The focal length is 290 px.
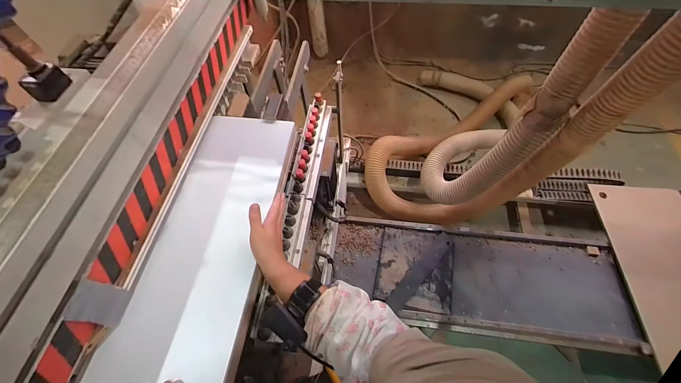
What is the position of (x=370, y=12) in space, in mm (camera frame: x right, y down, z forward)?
(195, -1158, 1872)

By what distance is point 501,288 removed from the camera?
43.88 inches

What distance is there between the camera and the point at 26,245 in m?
0.328

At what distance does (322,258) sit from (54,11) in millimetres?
958

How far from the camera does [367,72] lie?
2029 mm

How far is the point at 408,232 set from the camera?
1.255 meters

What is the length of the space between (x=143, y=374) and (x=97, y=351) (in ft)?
0.249

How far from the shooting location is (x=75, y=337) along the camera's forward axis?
391 millimetres

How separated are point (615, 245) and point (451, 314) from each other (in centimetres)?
72.1

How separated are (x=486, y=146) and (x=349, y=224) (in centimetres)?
72.6

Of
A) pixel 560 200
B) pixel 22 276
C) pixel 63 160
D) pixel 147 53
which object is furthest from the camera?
pixel 560 200

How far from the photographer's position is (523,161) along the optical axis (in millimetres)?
1010

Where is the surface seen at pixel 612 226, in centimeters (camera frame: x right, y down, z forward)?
(109.5, 14.1, 116.9)

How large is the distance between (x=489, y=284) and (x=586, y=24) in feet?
2.891

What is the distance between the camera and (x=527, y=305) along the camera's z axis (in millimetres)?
1066

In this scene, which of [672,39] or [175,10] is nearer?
[175,10]

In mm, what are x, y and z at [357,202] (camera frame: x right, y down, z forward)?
(97, 65, 1650)

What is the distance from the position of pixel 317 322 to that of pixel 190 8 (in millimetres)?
602

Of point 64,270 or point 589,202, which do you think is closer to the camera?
point 64,270

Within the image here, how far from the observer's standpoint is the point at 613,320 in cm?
102.9

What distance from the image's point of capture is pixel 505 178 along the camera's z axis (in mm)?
1108

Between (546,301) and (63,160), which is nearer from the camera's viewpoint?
(63,160)

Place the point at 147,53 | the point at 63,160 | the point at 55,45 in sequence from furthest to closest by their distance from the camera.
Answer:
the point at 55,45 → the point at 147,53 → the point at 63,160
